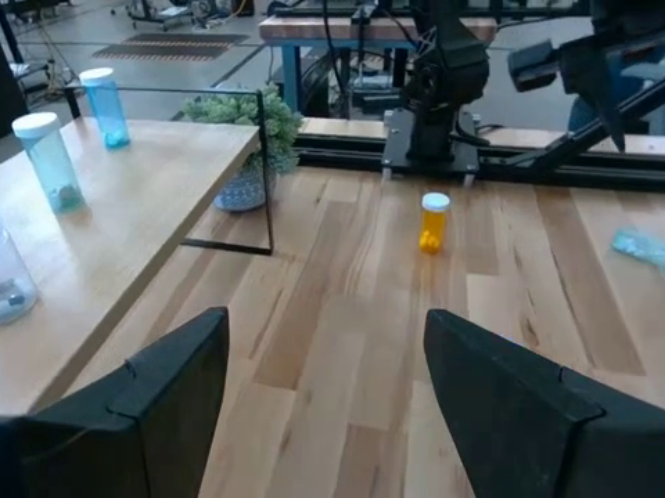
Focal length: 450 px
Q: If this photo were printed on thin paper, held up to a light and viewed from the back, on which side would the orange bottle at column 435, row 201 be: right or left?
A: left
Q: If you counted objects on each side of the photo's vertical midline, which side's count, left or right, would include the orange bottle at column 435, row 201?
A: right
